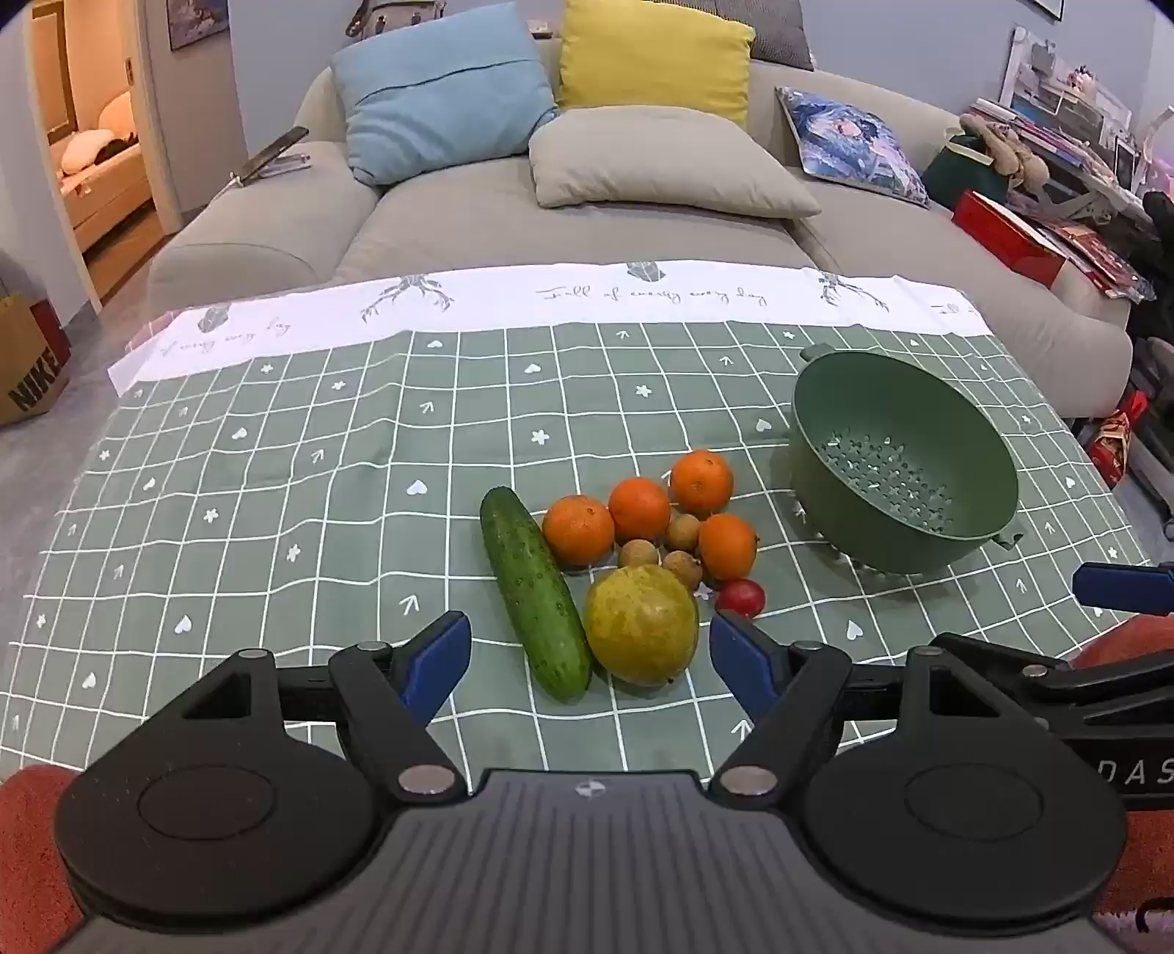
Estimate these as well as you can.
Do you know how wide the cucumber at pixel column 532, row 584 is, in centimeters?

Approx. 3.7 centimeters

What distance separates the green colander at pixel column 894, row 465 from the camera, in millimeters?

Approx. 432 millimeters

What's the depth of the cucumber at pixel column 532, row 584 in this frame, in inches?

Approx. 12.2 inches

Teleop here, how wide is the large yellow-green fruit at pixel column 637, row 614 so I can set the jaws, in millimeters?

Approx. 60 millimeters

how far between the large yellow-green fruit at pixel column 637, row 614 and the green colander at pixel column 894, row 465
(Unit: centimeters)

Approx. 30.5 centimeters

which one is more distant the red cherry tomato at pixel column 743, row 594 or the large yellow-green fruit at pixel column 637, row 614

The red cherry tomato

